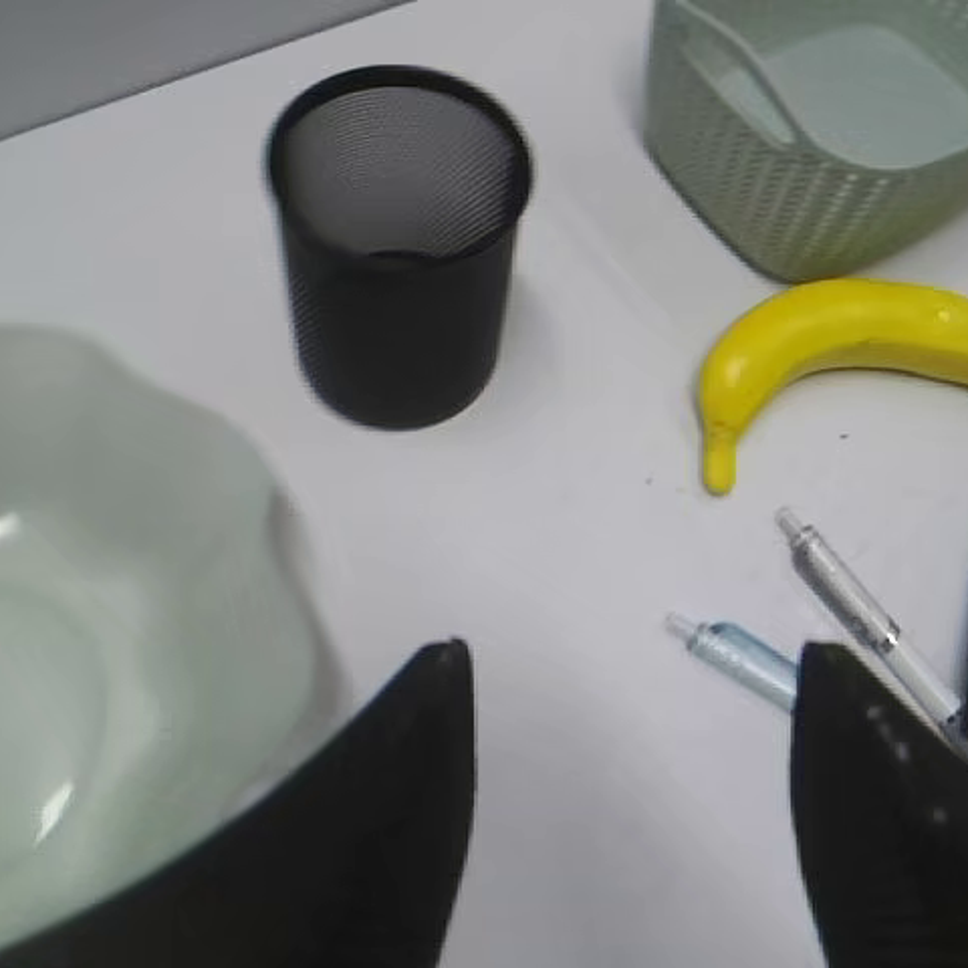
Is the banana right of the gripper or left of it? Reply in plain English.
To center on the banana, the arm must translate right.
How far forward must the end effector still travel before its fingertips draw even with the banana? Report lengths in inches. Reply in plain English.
Looking down the gripper's axis, the fingertips are behind the banana by 11.6 inches.
